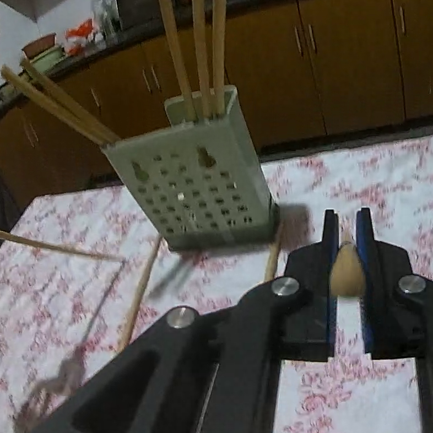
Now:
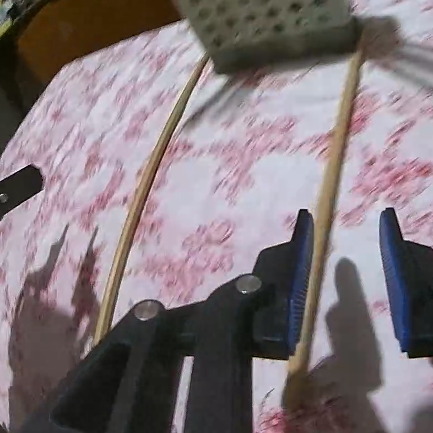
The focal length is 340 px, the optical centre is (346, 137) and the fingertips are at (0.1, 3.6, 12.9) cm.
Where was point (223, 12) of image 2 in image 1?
[171, 211]
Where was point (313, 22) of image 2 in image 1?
[239, 222]
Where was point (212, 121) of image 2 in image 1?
[172, 295]
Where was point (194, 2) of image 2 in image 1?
[148, 202]
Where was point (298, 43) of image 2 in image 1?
[230, 236]
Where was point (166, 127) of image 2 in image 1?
[136, 293]
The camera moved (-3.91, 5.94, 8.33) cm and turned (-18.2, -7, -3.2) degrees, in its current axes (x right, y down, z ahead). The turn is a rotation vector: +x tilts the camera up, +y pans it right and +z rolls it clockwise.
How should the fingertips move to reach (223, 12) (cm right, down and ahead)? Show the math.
In image 1: (171, 211)
Lens distortion: too large to triangulate
Estimated depth ≈ 23.1 cm
Right of the camera ≈ -9.3 cm
Down from the camera ≈ -9.4 cm
Offset = (right, down, depth) - fingertips = (-9.3, -9.4, 23.1) - (0.1, 3.6, 12.9) = (-9.4, -13.0, 10.2) cm
Between the fingers? no
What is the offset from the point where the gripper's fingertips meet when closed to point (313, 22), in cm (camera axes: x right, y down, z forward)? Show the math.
In image 1: (239, 222)
Lens distortion: too large to triangulate
Estimated depth ≈ 23.7 cm
Right of the camera ≈ -2.4 cm
Down from the camera ≈ -8.4 cm
Offset = (right, down, depth) - fingertips = (-2.4, -8.4, 23.7) - (0.1, 3.6, 12.9) = (-2.5, -12.0, 10.8) cm
Between the fingers? no
